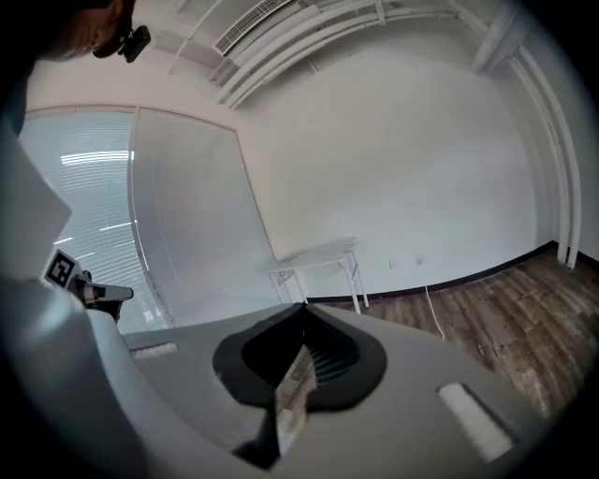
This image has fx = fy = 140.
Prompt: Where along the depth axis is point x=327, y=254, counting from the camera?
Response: Roughly 1015 mm from the viewpoint.

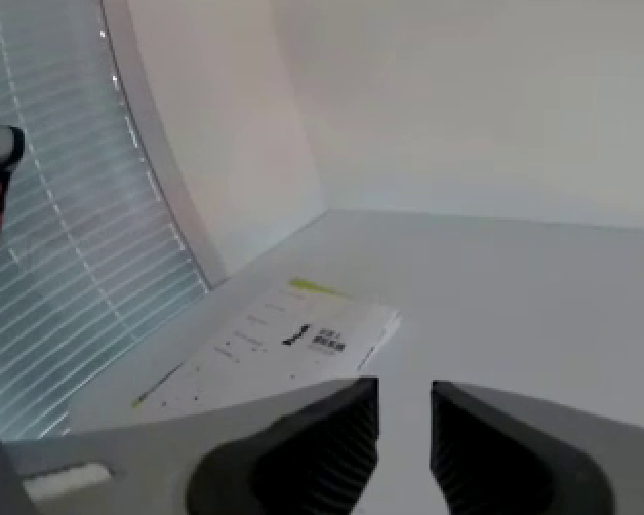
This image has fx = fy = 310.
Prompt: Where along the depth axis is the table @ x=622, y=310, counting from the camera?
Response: Roughly 190 mm from the viewpoint.

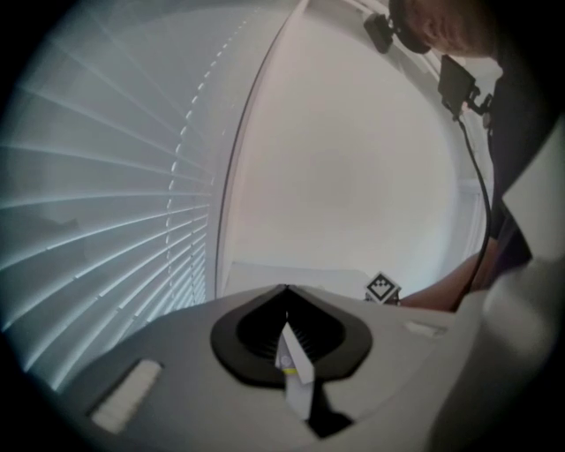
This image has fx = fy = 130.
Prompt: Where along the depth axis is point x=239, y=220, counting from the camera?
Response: Roughly 588 mm from the viewpoint.

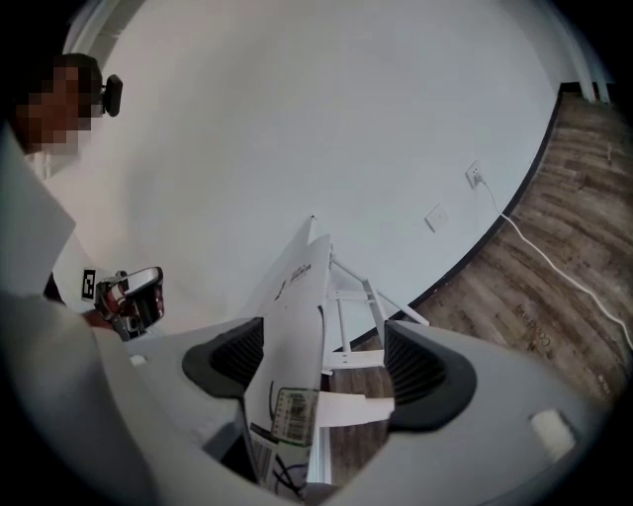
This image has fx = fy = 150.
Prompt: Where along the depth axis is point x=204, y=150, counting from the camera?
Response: Roughly 349 mm from the viewpoint.

